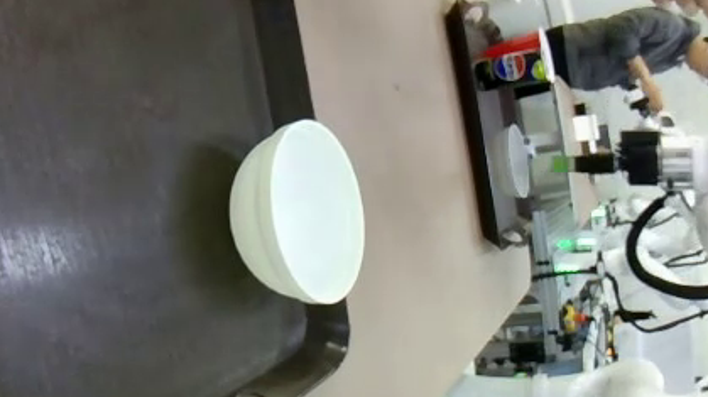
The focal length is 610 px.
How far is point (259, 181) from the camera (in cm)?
32.8
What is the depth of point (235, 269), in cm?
37.8
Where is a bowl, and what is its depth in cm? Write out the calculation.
Pixel: (294, 201)
Opposite edges: (297, 122), (297, 298)
Apparent span = 298 − 122 = 176 px
Actual span ≈ 10.2 cm
Distance = focal length × actual span / apparent span = 610 × 10.2 / 176 = 35.4 cm
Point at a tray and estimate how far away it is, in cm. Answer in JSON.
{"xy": [98, 93], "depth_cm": 28.7}
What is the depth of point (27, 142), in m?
0.249
